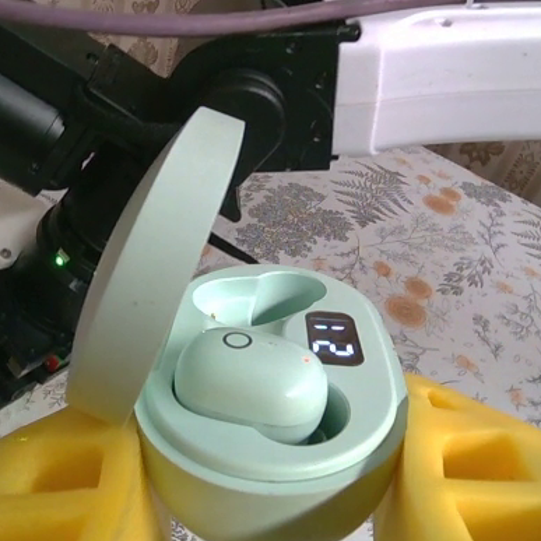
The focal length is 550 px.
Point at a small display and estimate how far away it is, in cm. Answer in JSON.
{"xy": [334, 340], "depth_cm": 8.8}
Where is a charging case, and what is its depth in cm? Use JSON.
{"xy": [228, 489], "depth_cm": 6.2}
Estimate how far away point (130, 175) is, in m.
0.232
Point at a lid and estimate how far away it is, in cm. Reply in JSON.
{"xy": [151, 280], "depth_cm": 5.7}
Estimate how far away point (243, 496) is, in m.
0.062
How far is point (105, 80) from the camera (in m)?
0.222
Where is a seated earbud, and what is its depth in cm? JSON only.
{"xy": [248, 385], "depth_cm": 6.9}
